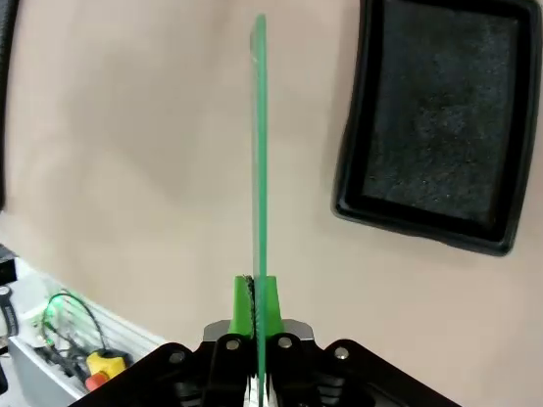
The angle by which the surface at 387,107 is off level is 1°.
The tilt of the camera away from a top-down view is 25°.
